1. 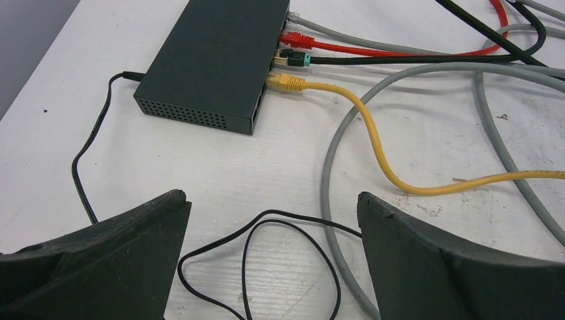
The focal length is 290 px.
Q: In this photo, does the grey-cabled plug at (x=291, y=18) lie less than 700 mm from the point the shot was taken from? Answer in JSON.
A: {"answer": true}
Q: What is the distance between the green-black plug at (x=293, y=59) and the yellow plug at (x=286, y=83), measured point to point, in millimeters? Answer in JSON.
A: {"answer_mm": 30}
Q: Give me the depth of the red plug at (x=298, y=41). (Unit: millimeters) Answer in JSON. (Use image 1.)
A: {"answer_mm": 282}
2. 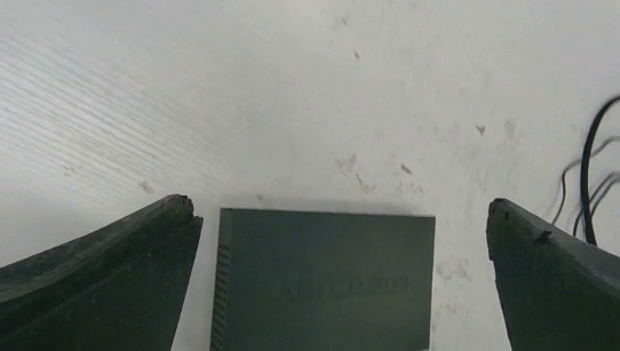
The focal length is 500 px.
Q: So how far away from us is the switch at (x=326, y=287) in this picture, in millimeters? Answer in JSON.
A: {"answer_mm": 329}
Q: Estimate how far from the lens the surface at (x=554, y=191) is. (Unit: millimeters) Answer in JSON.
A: {"answer_mm": 476}
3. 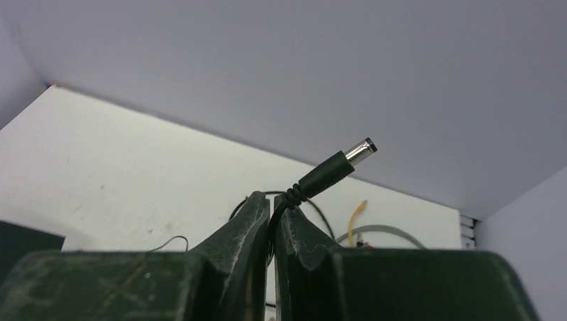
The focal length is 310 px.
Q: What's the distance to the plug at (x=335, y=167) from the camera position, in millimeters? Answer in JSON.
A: {"answer_mm": 115}
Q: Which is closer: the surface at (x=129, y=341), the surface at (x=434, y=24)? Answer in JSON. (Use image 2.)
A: {"answer": "surface at (x=129, y=341)"}
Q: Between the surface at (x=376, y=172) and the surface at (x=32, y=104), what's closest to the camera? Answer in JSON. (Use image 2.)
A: {"answer": "surface at (x=32, y=104)"}
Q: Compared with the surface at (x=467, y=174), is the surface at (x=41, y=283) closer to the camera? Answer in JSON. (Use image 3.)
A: {"answer": true}
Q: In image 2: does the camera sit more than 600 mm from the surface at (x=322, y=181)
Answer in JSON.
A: {"answer": false}
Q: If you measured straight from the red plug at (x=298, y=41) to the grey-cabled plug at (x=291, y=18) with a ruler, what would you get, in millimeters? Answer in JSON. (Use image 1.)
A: {"answer_mm": 44}
